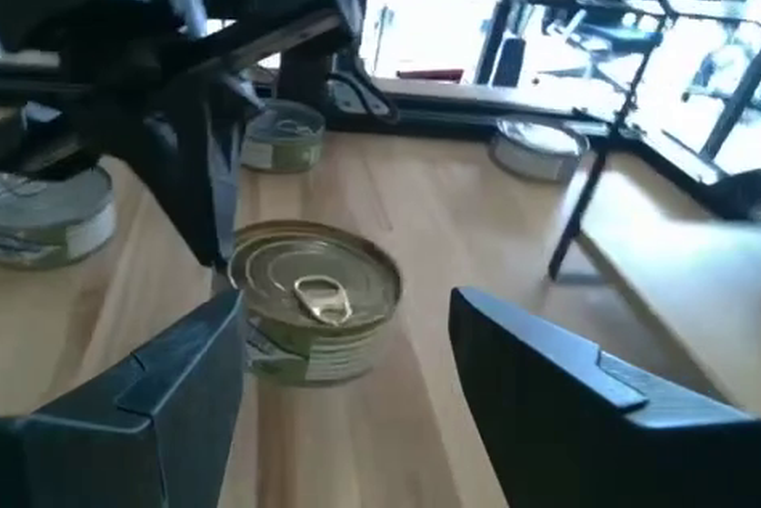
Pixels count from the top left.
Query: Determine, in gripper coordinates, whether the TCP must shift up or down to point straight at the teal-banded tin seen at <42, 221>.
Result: down
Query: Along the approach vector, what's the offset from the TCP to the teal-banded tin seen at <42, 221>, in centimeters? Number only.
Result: 18
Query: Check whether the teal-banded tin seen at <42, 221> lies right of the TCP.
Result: no
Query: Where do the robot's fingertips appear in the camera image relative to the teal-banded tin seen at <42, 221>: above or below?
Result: below
